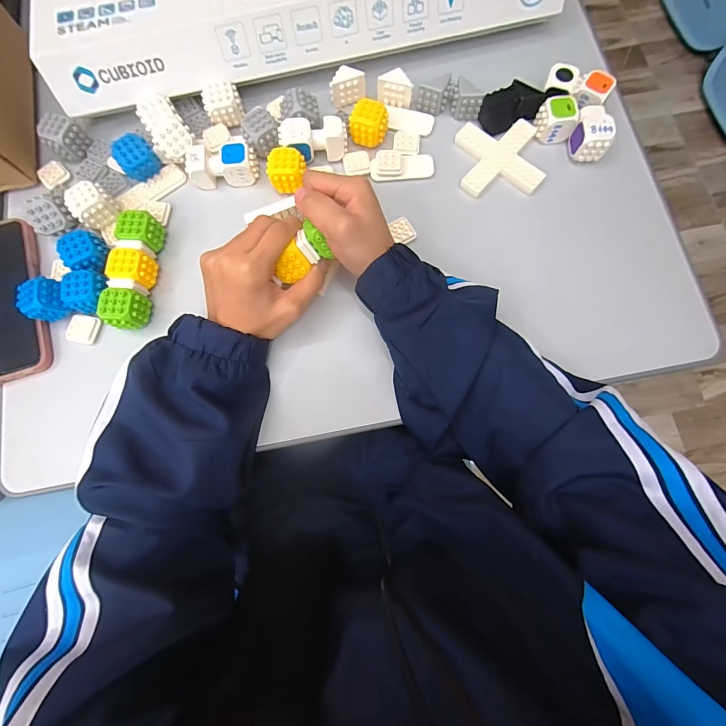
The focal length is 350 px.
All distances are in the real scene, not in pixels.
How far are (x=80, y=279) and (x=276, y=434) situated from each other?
0.762 ft

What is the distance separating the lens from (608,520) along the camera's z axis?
0.234m

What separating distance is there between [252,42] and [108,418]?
0.393 m

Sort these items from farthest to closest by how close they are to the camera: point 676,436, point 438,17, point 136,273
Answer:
point 676,436 → point 438,17 → point 136,273

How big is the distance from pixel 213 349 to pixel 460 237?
27.0 cm

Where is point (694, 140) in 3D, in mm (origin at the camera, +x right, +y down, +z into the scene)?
(1044, -700, 1113)

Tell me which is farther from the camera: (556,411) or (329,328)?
(329,328)

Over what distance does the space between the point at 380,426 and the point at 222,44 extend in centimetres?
41.4

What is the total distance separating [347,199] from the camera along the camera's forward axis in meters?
0.289

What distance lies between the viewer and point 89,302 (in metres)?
0.332

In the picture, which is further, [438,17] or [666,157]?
[666,157]

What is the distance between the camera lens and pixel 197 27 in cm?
35.0

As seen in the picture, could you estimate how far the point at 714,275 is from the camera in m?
1.018

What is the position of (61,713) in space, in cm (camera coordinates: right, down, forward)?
(-16.5, 19.2, 19.4)

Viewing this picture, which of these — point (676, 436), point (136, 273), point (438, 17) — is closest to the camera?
point (136, 273)

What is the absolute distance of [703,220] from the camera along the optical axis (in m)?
1.083

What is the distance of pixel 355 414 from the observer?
34.0 cm

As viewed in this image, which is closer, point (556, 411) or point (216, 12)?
point (556, 411)

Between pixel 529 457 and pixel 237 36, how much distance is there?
48.5cm

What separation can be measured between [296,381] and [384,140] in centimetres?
28.0

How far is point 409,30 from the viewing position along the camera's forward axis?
38.0 centimetres

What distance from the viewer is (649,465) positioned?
9.41 inches

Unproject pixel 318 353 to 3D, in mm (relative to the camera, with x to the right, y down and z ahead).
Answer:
(-44, -9, 349)
